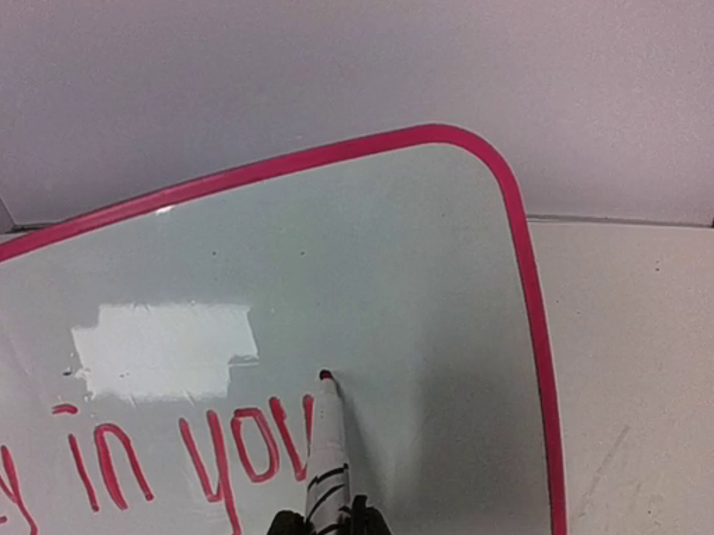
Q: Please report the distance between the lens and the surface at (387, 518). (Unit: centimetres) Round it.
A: About 13 cm
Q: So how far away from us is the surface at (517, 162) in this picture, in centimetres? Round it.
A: About 51 cm
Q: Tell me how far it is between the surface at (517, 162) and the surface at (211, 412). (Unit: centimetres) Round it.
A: About 46 cm
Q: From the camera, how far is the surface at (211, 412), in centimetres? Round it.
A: About 13 cm
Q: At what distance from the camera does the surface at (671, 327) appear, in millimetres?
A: About 363 mm
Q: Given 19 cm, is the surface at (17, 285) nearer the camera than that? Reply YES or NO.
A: YES
